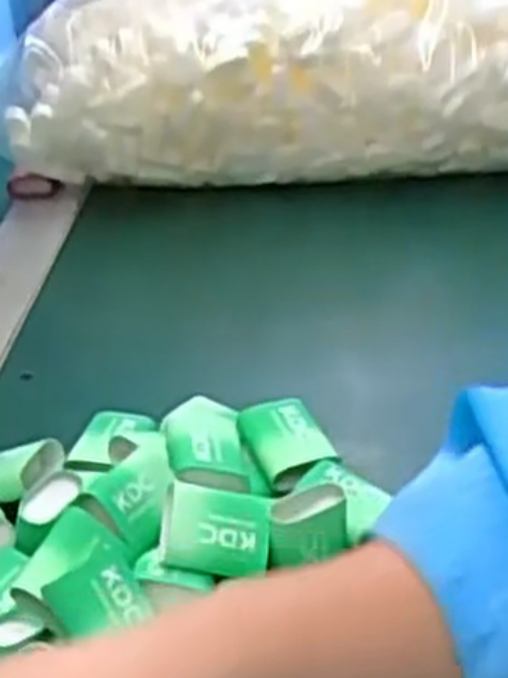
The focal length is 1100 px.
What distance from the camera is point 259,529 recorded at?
0.434m

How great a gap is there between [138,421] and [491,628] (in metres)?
0.266

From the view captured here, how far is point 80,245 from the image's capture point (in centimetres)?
78.0

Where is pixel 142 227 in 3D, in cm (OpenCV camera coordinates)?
(-7.9, -7.9, 79.6)

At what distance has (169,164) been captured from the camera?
805 millimetres

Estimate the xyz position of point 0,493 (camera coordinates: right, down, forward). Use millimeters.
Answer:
(-114, 70, 493)

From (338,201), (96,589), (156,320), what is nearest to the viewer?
(96,589)

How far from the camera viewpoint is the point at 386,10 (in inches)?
28.79

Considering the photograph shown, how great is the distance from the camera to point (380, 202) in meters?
0.807

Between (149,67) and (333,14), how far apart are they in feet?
0.434

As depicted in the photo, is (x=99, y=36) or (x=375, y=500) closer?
(x=375, y=500)

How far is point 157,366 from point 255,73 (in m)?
0.213

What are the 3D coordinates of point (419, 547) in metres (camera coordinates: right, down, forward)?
(0.048, 0.060, 0.313)

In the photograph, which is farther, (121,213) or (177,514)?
(121,213)

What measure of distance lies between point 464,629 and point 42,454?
262 millimetres

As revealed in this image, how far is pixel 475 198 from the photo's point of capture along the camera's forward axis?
80.9 centimetres

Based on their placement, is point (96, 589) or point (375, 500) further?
point (375, 500)

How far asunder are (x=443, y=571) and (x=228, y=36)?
0.545 m

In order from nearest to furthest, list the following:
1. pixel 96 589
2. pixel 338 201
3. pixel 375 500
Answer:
pixel 96 589, pixel 375 500, pixel 338 201

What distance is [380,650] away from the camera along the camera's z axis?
28.5 cm

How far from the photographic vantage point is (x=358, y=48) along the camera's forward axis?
2.475ft

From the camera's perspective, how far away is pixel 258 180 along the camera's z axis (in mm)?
810

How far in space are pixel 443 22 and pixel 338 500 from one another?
16.12 inches
